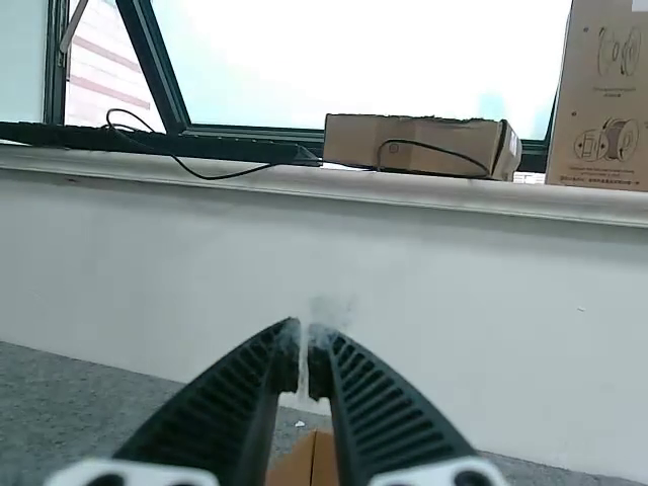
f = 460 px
Q1. how about pixel (46, 101), is it farther than 200 cm from the camera
Yes or no?
A1. No

Q2. How far back from the lens is pixel (511, 69)? Give it in centimetres. Reply in plain English.
A2. About 61.0 cm from the camera.

Q3. Checking: how far is pixel (244, 74) from my camera right now? Give it in centimetres. Reply in plain English.
A3. Close to 72.1 cm.

Q4. Can you tell me whether pixel (566, 325) or pixel (240, 299) is closer to the camera? Reply in plain English.
A4. That would be pixel (566, 325).

Q5. Say whether pixel (429, 345) is located less than 20 cm from the camera that shot this. Yes or no?
A5. No

Q6. Camera distance of pixel (454, 365)? Give it in centimetres. Reply in plain English.
A6. 45.4 cm.

